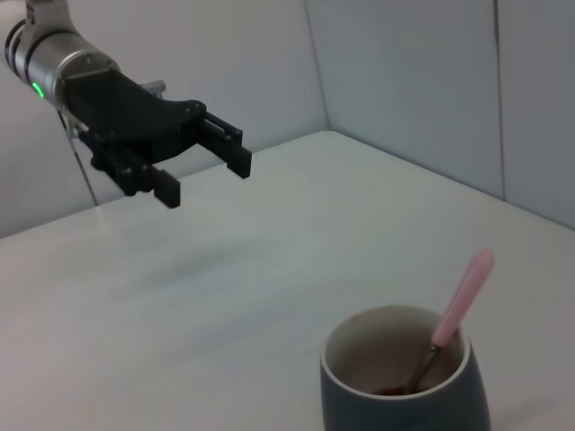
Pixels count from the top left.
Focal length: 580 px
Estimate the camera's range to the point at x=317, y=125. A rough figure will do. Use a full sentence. In this image, the depth of the point at x=317, y=125 is roughly 0.94 meters.
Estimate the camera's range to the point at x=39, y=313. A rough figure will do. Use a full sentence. In this image, the depth of the point at x=39, y=313 is roughly 0.59 meters.
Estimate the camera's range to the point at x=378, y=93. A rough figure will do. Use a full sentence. In this image, the depth of the point at x=378, y=93 is roughly 0.76 meters.
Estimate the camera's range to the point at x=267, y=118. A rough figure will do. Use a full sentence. In this image, the depth of the point at x=267, y=118 is roughly 0.91 meters.
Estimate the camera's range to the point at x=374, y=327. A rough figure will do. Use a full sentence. In this image, the depth of the point at x=374, y=327 is roughly 0.35 meters.
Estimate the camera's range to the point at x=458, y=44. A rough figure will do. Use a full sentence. In this image, the depth of the point at x=458, y=44 is roughly 0.59 meters.
